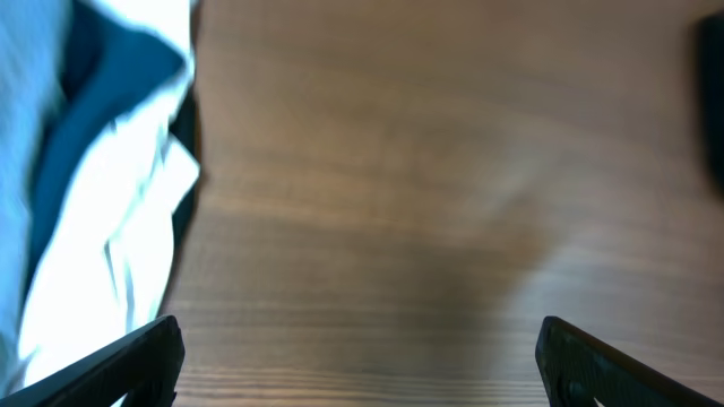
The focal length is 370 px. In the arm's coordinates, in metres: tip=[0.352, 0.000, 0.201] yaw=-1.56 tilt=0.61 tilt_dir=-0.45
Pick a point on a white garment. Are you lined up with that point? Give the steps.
White garment: pixel (104, 266)
Going straight down, the gripper lands at: (282, 267)
Offset right in the picture ≈ -0.117 m
Offset up in the picture ≈ 0.003 m
Picture right, in the arm's axes = (cos(yaw), sin(yaw)) = (cos(-1.56), sin(-1.56)) = (0.011, -1.000)
Picture up, in the arm's axes = (-sin(yaw), cos(yaw)) = (1.000, 0.011)
Move = offset right × picture right + offset up × picture up = -0.117 × (0.011, -1.000) + 0.003 × (1.000, 0.011) = (0.002, 0.117) m
New position = tip + move = (0.352, 0.000) + (0.002, 0.117) = (0.354, 0.117) m
Length of the move = √(0.002² + 0.117²) = 0.117 m
Lined up (within 0.02 m)? 0.117 ≥ 0.02, so no
